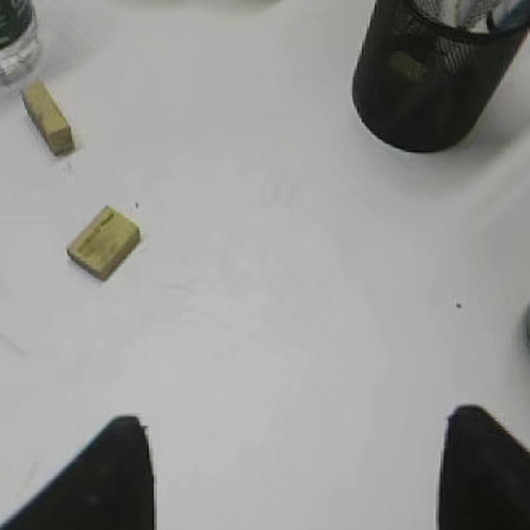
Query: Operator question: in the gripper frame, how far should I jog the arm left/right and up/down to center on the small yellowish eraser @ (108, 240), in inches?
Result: Shift 3.6 inches to the left and 2.3 inches down.
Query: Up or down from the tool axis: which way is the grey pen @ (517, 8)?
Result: For pointing at the grey pen @ (517, 8), the required vertical shift in the tool frame is up.
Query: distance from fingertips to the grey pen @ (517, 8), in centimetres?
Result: Approximately 32.0 centimetres.
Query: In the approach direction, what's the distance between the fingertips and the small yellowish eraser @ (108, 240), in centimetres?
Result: 27.1 centimetres more.
